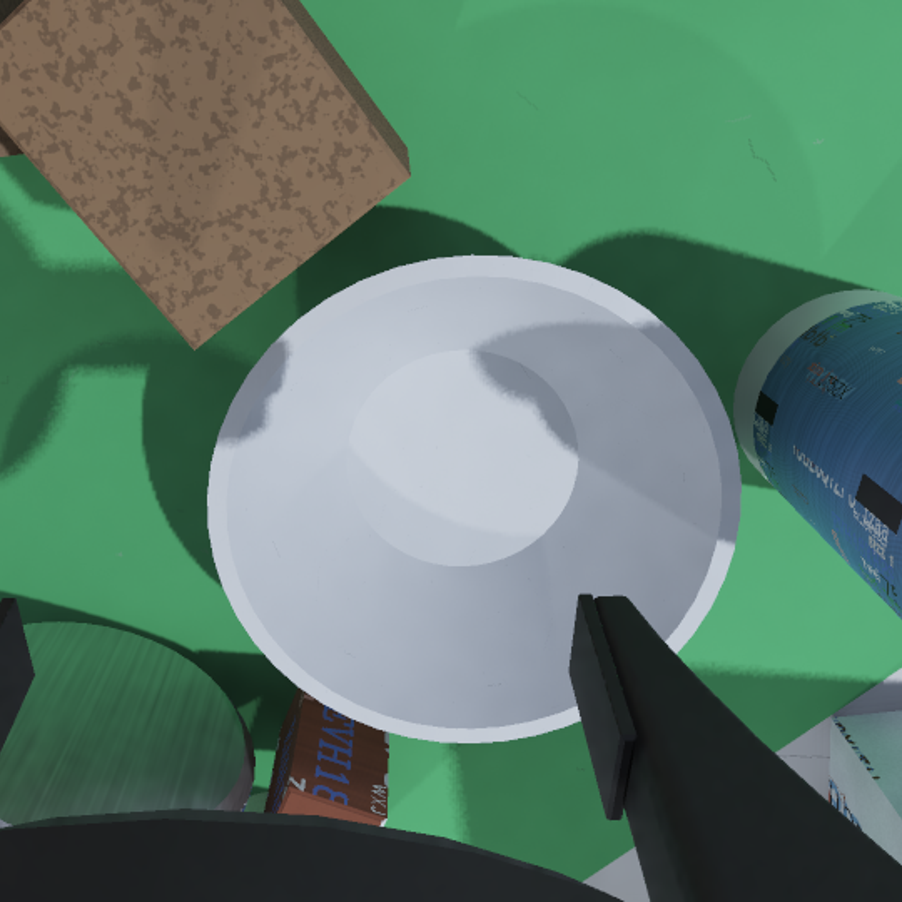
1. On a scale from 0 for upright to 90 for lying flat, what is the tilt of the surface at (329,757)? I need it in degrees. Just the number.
0
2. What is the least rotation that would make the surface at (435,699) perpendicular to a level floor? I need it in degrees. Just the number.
32
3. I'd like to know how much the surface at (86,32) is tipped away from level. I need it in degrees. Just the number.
0
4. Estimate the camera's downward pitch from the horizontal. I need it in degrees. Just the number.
70
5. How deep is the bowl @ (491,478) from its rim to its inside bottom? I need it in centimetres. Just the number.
3.7
